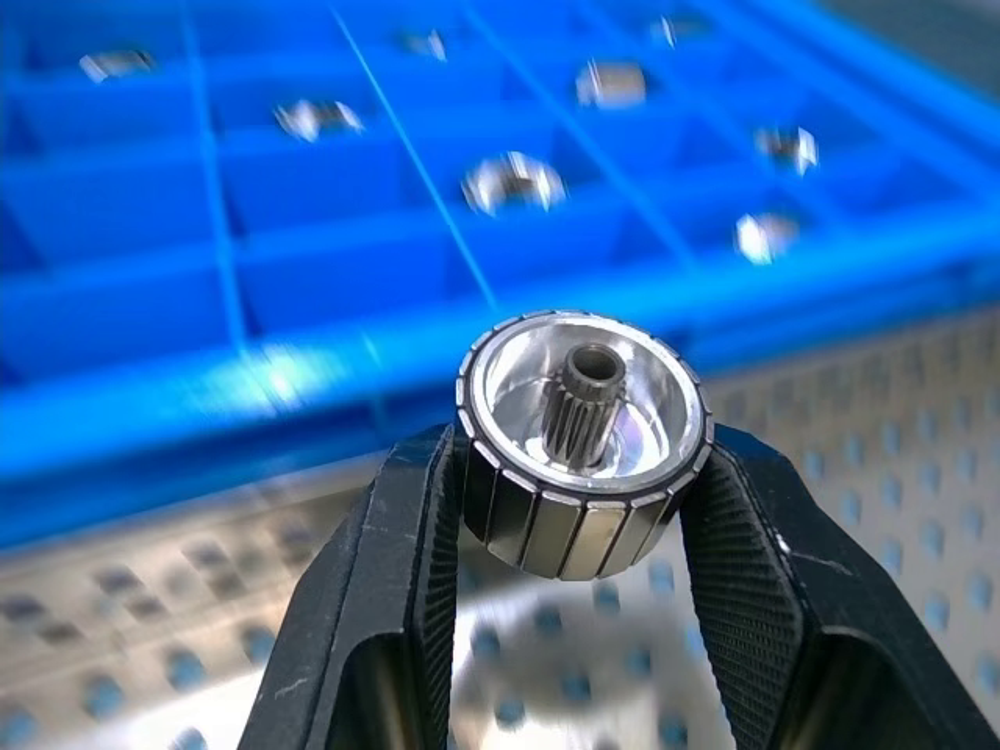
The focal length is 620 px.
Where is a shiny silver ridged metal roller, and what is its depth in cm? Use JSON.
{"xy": [585, 421], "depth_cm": 8.2}
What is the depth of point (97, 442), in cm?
10.8
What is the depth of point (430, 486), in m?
0.076
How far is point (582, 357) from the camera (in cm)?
8.5
